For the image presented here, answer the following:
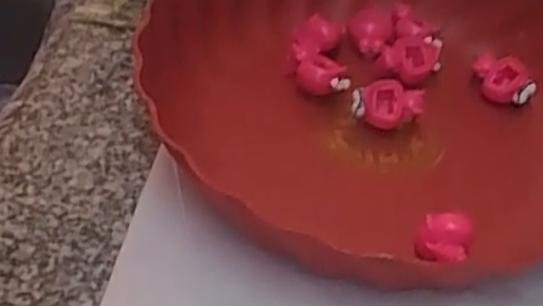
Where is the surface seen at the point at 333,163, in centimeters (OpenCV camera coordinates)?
(3.1, 0.5, 40.2)

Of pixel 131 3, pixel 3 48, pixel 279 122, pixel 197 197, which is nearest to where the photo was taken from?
pixel 197 197

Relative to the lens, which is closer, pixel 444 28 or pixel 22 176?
pixel 22 176

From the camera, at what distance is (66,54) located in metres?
0.45

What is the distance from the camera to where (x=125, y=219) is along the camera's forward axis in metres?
0.37

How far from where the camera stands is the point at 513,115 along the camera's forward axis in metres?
0.44

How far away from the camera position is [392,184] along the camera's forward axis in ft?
1.28

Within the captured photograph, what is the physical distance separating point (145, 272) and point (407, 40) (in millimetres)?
201

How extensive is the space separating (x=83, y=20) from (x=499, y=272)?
281 millimetres

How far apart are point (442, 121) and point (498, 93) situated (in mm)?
36

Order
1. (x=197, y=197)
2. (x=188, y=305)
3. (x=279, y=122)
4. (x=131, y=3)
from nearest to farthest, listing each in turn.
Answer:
(x=188, y=305), (x=197, y=197), (x=279, y=122), (x=131, y=3)

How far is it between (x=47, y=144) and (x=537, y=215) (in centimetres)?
24.1

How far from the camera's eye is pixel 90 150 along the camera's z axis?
39.7cm

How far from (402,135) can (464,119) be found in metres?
0.04

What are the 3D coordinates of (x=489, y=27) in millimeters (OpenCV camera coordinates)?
(126, -73, 463)

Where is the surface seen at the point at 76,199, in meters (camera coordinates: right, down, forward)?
(-0.091, 0.022, 0.374)

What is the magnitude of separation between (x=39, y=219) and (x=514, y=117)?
255 mm

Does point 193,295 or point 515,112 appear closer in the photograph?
point 193,295

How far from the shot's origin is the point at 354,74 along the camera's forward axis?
0.43m

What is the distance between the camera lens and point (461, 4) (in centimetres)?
46.8

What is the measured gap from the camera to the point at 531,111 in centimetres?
43.8

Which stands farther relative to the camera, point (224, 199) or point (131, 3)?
point (131, 3)

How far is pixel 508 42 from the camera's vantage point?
17.95 inches
